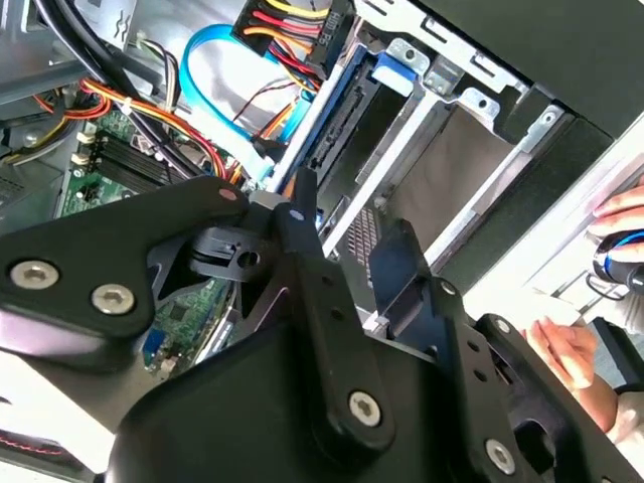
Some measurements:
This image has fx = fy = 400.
Under 40 cm from the camera, the surface at column 397, row 105?
Yes
What is the depth value of the surface at column 520, row 282? No need to be exact.
40 cm
What's the straight distance from the surface at column 457, row 361 over to the surface at column 494, row 292? No need to be exact.
35 cm
How far is the surface at column 630, row 227 from me, looking through this camera? No need to be exact.
32 cm
Is the distance from the camera to the surface at column 457, row 361 smaller than the distance from the camera to the surface at column 347, row 74?
Yes
Distance of the surface at column 112, row 35 from the lens? No need to be exact.
24 cm
